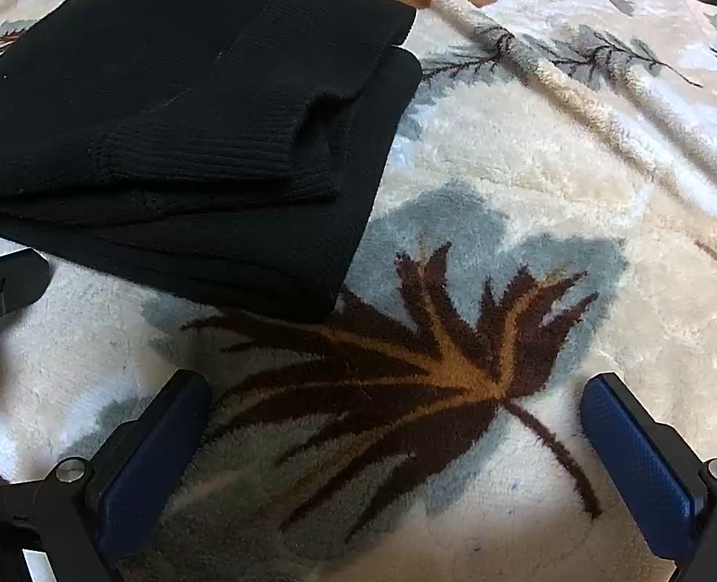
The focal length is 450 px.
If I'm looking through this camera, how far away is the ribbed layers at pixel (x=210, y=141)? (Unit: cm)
About 9.8 cm.
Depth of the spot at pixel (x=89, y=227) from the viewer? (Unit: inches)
About 4.4 in.
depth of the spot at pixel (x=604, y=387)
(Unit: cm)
About 9.5 cm.
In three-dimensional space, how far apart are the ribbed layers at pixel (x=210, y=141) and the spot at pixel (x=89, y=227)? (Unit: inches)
About 1.9 in.
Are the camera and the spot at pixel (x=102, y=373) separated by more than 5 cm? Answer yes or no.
Yes.
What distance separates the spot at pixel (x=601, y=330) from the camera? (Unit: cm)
About 11.8 cm.
